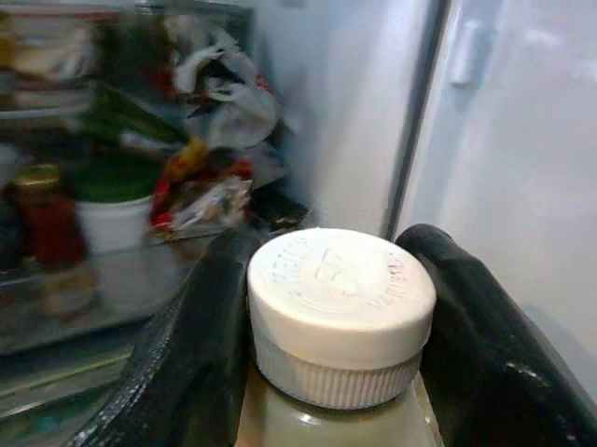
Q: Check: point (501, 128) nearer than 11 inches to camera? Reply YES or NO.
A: YES.
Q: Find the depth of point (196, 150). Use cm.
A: ~41.2 centimeters.
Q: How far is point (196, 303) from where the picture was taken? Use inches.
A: ~2.5 inches.
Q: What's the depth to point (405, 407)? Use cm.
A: ~7.1 centimeters.
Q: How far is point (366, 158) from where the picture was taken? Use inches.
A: ~13.5 inches.
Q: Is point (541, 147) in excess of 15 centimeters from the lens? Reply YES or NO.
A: YES.
